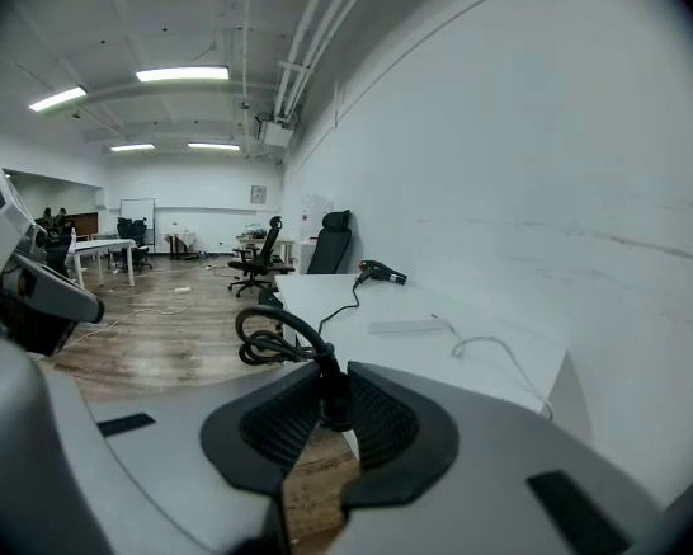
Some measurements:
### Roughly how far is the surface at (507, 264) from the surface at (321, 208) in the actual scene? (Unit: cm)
164.4 centimetres.

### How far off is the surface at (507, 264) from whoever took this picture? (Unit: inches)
20.5 inches.

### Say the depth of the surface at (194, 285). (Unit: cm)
267.4 centimetres.

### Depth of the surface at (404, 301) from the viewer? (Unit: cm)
66.4 centimetres.

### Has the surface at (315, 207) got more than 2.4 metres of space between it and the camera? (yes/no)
No.

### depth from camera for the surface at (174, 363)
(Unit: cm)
107.1 centimetres.

